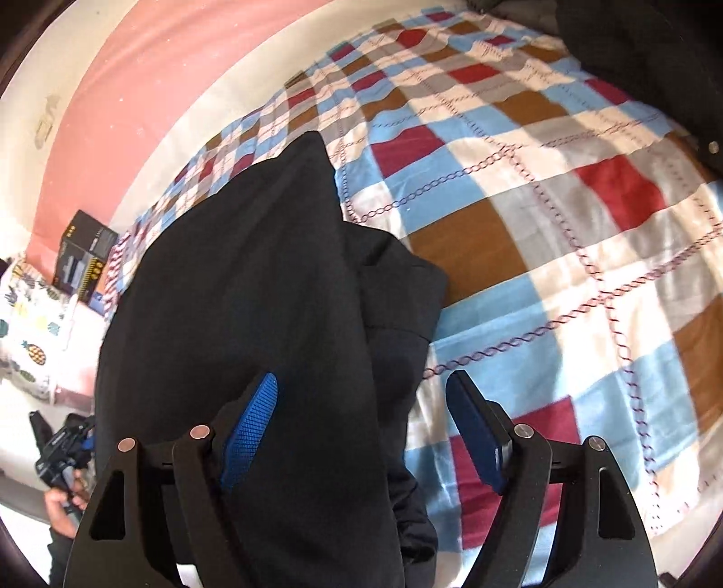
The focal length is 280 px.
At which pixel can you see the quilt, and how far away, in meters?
[565,235], 0.142 meters

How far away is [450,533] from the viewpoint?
10.2 cm

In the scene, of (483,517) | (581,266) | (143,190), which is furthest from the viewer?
(143,190)

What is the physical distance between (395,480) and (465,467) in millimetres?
38

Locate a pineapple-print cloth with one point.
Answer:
[32,326]

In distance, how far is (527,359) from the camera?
0.423 feet

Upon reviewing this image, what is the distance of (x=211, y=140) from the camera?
0.67 metres

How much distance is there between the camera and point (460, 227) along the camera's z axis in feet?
0.61

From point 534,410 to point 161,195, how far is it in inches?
44.86

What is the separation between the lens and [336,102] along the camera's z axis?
419mm

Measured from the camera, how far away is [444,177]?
213mm

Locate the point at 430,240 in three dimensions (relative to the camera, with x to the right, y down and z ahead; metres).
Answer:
(0.053, -0.047, 0.197)

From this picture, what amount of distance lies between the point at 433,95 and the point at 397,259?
287mm

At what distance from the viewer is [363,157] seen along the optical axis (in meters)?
0.28

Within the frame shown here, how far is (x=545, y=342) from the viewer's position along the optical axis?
12.7cm

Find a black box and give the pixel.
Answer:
[84, 263]

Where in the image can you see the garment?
(253, 281)

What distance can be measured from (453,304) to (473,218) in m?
0.07

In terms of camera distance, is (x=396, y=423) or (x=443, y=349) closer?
(x=396, y=423)

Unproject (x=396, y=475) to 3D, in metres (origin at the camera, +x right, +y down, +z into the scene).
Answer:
(0.018, 0.084, 0.117)
